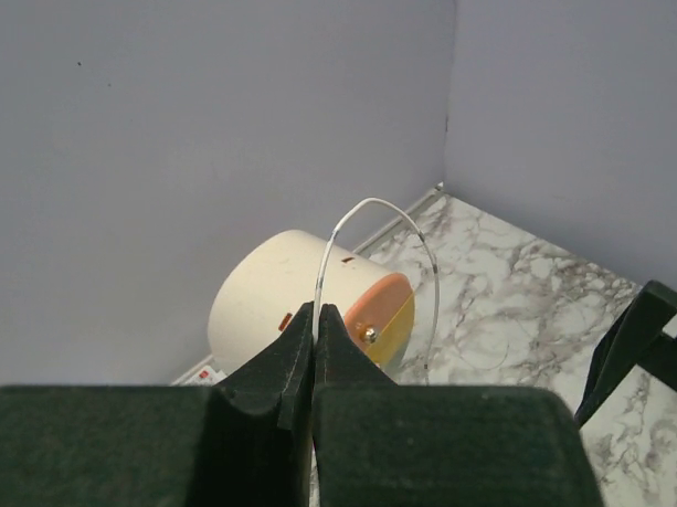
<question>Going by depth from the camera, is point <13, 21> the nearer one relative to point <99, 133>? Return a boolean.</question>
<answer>True</answer>
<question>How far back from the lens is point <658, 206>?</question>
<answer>70.1cm</answer>
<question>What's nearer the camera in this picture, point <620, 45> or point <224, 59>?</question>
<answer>Point <224, 59></answer>
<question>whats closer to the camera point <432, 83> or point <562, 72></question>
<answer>Point <562, 72></answer>
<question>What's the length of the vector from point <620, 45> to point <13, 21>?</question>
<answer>73.2cm</answer>
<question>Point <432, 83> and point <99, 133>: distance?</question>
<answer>59.9cm</answer>
